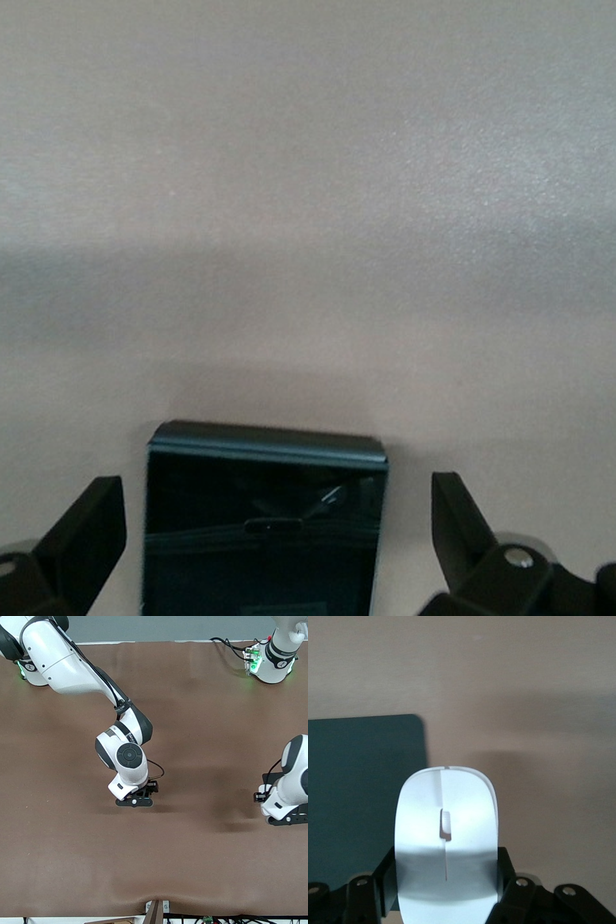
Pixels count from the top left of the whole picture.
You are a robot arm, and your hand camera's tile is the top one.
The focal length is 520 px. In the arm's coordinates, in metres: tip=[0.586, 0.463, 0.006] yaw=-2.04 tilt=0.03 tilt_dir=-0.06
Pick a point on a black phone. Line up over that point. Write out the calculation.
Black phone: pixel (265, 522)
Spot straight below the gripper: (277, 484)
Offset right in the image ≈ -0.004 m
Offset up in the image ≈ -0.010 m
Image right, in the arm's axes = (cos(yaw), sin(yaw)) = (cos(-2.04), sin(-2.04)) = (-0.452, -0.892)
Image up, in the arm's axes = (-sin(yaw), cos(yaw)) = (0.892, -0.452)
Move = offset right · image right + offset up · image up = -0.004 · (-0.452, -0.892) + (-0.010) · (0.892, -0.452) = (-0.007, 0.008) m
Goal = tip + move = (0.586, 0.463) + (-0.007, 0.008) = (0.579, 0.471) m
Length of the move = √((-0.007)² + 0.008²) = 0.011 m
Already lined up (within 0.02 m)? 0.011 < 0.02, so yes
